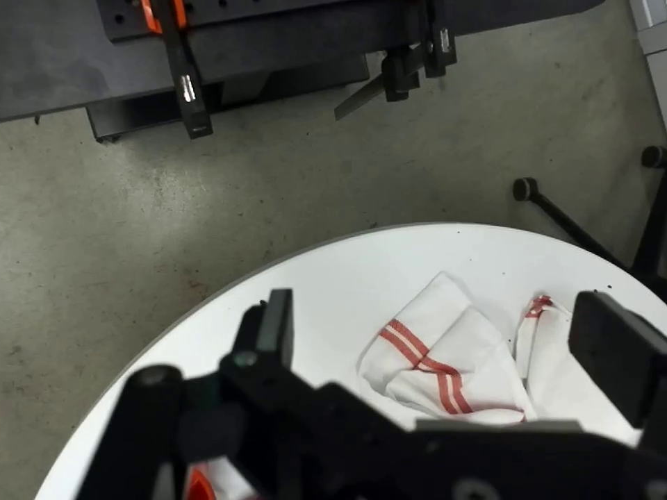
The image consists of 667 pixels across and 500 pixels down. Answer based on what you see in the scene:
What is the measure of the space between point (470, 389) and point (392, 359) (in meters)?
0.09

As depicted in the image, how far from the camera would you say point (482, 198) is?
4.439 feet

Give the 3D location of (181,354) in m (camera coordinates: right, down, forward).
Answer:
(-0.144, 0.099, 0.485)

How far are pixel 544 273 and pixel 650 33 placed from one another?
3.751ft

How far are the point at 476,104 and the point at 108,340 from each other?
1078mm

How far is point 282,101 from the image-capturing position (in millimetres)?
1208

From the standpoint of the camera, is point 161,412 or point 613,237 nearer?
point 161,412

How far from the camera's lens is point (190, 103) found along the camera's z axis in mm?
390

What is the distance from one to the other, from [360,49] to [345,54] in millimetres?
14

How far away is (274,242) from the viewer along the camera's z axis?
49.27 inches

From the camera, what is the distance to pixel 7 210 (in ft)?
3.66

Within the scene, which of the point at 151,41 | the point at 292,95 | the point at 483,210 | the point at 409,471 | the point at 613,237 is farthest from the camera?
the point at 613,237

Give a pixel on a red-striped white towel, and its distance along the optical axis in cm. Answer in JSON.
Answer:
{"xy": [479, 355], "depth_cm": 51.0}

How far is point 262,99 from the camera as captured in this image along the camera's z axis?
1.13m

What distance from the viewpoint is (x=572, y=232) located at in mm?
1272

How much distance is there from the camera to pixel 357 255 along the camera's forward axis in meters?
0.51

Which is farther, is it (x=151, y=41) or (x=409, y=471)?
(x=151, y=41)

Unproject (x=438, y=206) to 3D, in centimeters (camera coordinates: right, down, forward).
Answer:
(27.3, -11.3, 132.9)
